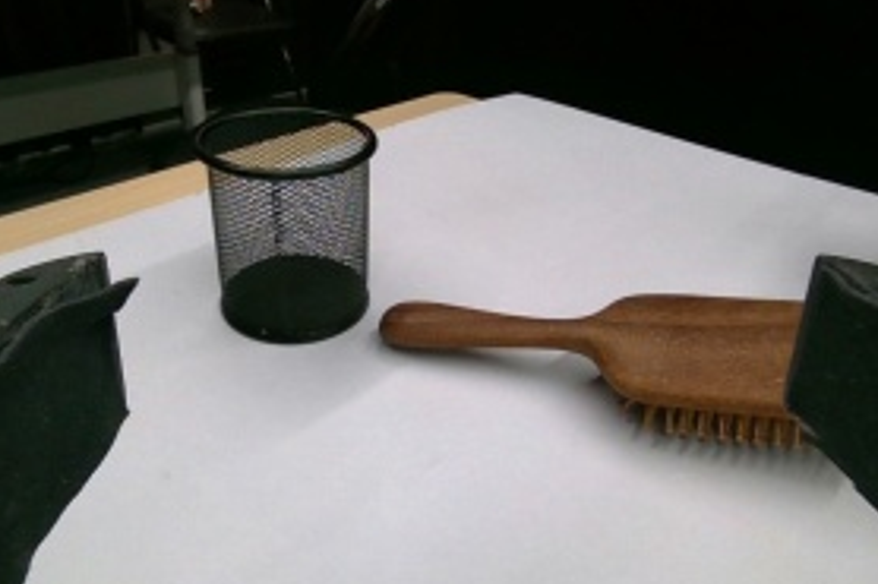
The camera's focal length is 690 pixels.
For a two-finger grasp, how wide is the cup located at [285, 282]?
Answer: 77 mm
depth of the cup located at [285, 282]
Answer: 342 mm
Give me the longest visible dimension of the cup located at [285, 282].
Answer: 127 mm
